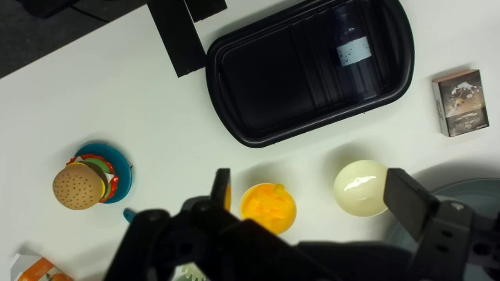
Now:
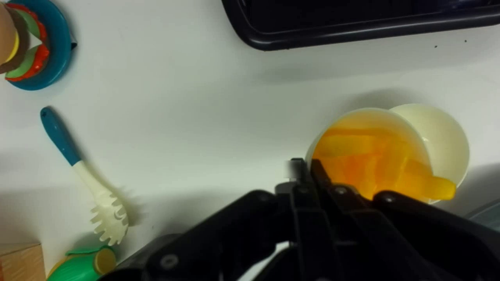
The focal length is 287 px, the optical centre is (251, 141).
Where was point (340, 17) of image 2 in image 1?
[300, 109]
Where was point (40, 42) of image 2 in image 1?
[112, 175]
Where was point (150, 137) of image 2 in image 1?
hidden
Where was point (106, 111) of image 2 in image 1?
[165, 201]
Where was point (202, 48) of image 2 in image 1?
[217, 148]
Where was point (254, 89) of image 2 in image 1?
[259, 165]
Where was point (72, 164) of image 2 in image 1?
hidden
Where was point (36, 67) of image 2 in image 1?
[113, 189]
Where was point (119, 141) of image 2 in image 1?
hidden
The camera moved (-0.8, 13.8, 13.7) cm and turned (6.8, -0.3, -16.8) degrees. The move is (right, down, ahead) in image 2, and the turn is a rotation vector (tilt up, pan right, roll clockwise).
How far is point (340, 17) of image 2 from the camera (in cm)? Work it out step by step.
Match in image 1: (300, 109)
Lens distortion: small
Without the rotation = (300, 109) rotated by (-6.8, 0.3, 16.8) degrees = (304, 158)
Parallax in y = 158 − 17 = 141 px
Pixels from centre = 158 − 141 = 17 px
Depth = (focal length × move down − pixels from centre × move ahead) ÷ parallax = (287 × 13.8 − 17 × 13.7) ÷ 141 = (3960.6 − 232.9) ÷ 141 = 3727.7 ÷ 141 = 26.4 cm
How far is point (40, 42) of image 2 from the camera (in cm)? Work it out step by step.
Match in image 1: (112, 175)
Lens distortion: small
Without the rotation = (112, 175) rotated by (-6.8, 0.3, 16.8) degrees = (103, 167)
Parallax in y = 167 − 42 = 125 px
Pixels from centre = 167 − 141 = 26 px
Depth = (focal length × move down − pixels from centre × move ahead) ÷ parallax = (287 × 13.8 − 26 × 13.7) ÷ 125 = (3960.6 − 356.2) ÷ 125 = 3604.4 ÷ 125 = 28.8 cm
